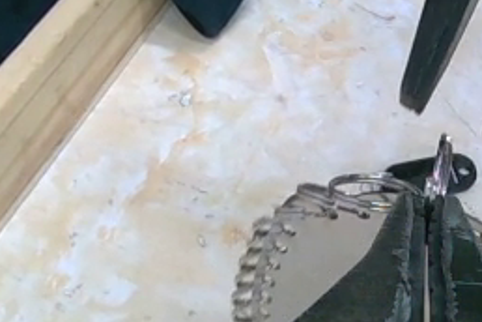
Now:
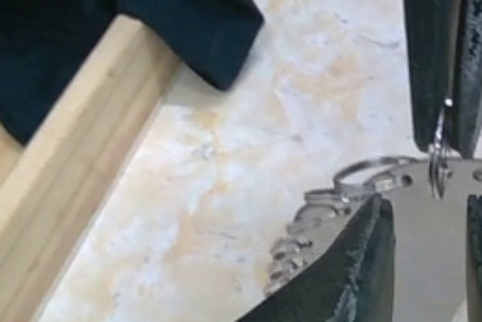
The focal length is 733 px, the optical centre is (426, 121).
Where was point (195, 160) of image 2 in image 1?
[171, 105]
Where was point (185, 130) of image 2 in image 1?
[165, 72]
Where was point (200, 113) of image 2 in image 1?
[182, 57]
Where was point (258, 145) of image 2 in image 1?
[239, 99]
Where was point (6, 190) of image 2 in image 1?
out of view
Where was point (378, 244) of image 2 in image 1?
on the gripper
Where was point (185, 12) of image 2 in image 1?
out of view
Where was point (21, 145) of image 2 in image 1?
out of view
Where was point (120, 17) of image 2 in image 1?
out of view
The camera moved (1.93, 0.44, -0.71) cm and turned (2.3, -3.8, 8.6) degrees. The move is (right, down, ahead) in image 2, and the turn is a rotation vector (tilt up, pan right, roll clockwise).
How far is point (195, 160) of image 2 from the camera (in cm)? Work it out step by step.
Same point in image 1: (171, 105)
Lens distortion: small
With the camera's turn undone = (171, 105) rotated by (-2.3, 3.8, -8.6) degrees = (227, 168)
Shift in x = 227 - 195 = 32 px
Pixels from centre = 227 - 426 = -199 px
Depth = (focal length * move right - pixels from centre * move ahead) / shift = (733 * 1.93 - (-199) * (-0.71)) / 32 = (1414.69 - 141.29) / 32 = 1273.4 / 32 = 39.8 cm
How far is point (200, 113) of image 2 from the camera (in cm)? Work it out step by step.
Same point in image 1: (182, 57)
Lens distortion: small
With the camera's turn undone = (182, 57) rotated by (-2.3, 3.8, -8.6) degrees = (231, 120)
Shift in x = 231 - 200 = 31 px
Pixels from centre = 231 - 426 = -195 px
Depth = (focal length * move right - pixels from centre * move ahead) / shift = (733 * 1.93 - (-195) * (-0.71)) / 31 = (1414.69 - 138.45) / 31 = 1276.24 / 31 = 41.2 cm
